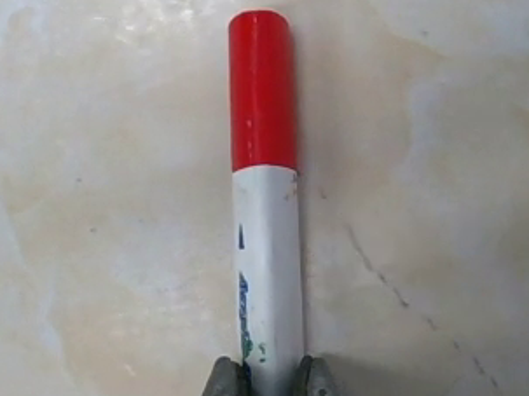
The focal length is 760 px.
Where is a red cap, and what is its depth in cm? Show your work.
Pixel: (261, 67)
Endpoints: (259, 10), (264, 162)
Apparent size = √((264 − 259)² + (162 − 10)²) = 152 px
Real size ≈ 3.0 cm
Distance from the camera = focal length × real size ÷ apparent size = 760 × 3.0 ÷ 152 = 15.0 cm
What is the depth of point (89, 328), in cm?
16.2
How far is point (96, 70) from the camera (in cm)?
16.3
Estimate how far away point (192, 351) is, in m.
0.157
